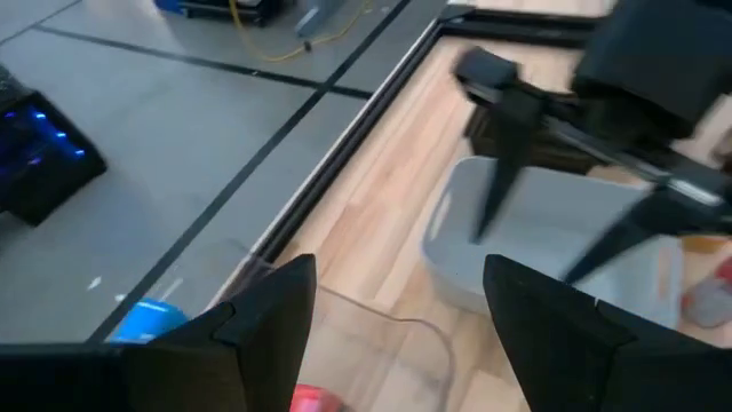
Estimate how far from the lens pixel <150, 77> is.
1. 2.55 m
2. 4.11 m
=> 1.
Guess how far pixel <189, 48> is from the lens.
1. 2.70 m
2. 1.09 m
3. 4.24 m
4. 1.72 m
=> 1.
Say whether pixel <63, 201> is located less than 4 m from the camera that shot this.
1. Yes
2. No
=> 1.
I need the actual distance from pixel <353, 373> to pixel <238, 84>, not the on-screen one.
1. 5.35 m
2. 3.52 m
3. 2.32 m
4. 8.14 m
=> 3.
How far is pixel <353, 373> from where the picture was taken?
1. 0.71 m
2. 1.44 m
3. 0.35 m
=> 3.
